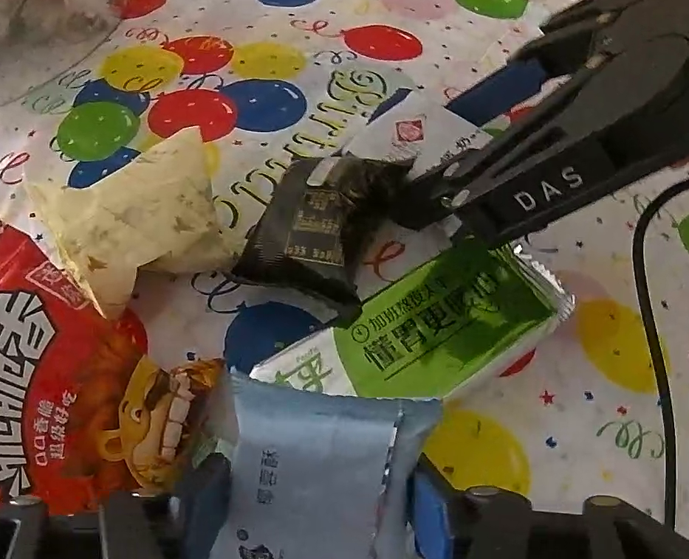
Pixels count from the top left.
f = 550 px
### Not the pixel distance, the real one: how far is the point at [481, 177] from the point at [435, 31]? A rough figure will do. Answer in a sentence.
A string stretched from the point at [481, 177] to the point at [435, 31] would measure 202 mm.

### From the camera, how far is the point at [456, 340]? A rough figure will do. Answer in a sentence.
From where the picture was taken, the point at [456, 340] is about 182 mm away.

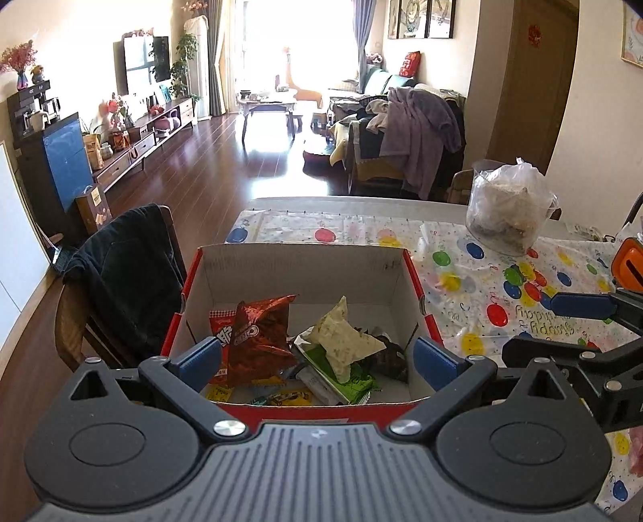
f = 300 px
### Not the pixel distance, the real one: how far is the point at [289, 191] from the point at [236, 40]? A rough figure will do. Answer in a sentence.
A string stretched from the point at [289, 191] to the point at [236, 40] would measure 3275 mm.

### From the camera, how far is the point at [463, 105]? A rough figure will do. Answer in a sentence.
From where the picture was taken, the point at [463, 105] is about 1815 mm away.

